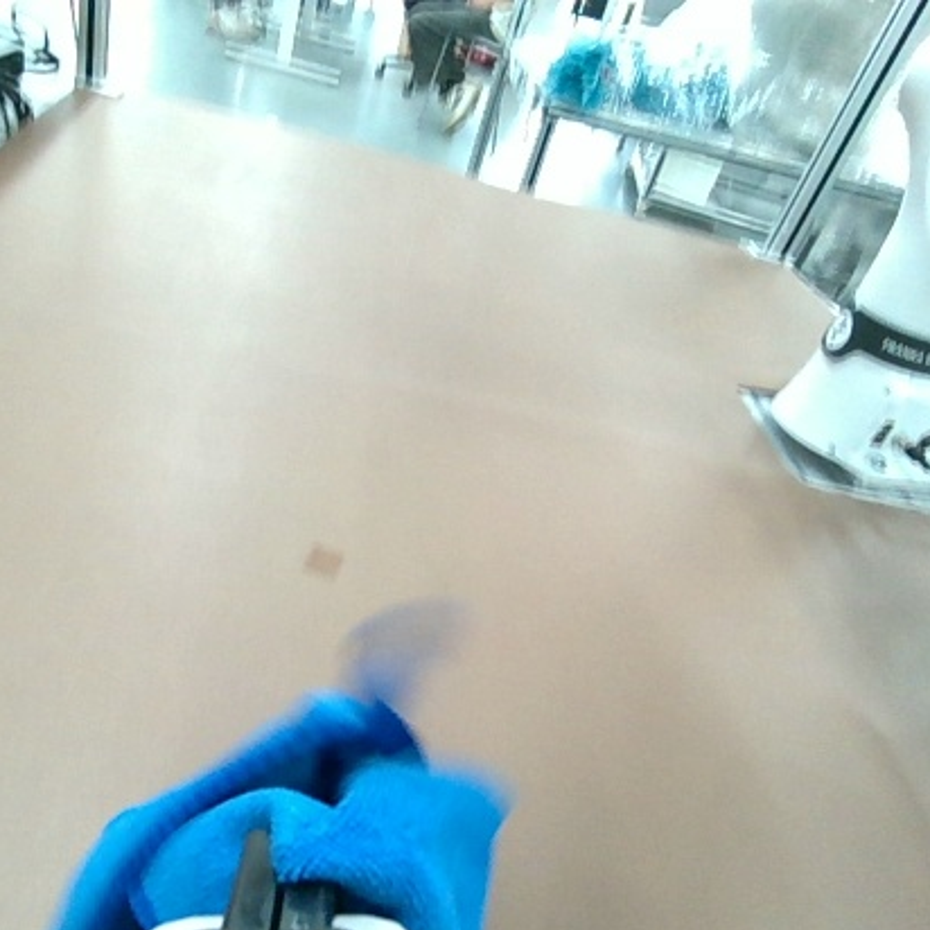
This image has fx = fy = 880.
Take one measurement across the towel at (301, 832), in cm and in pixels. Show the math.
True size ≈ 7.7 cm
Edge pixels: (99, 840), (500, 826)
Apparent size = √((500 - 99)² + (840 - 826)²) = 401 px
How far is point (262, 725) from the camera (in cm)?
49.7
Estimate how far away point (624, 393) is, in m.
0.95
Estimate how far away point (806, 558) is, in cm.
76.8
